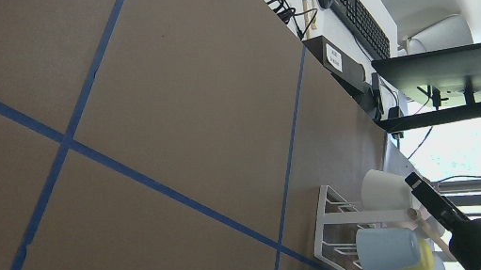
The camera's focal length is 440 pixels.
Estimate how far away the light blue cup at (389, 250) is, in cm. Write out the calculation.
Actual span ≈ 9.5 cm
Edges: (358, 252), (419, 249)
Span in the image = √((419 − 358)² + (252 − 249)²) = 61 px
Depth = focal length × actual span / span in the image = 440 × 9.5 / 61 = 68.5 cm
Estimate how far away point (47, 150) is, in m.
0.420
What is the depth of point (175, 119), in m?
0.562
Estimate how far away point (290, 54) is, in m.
0.830
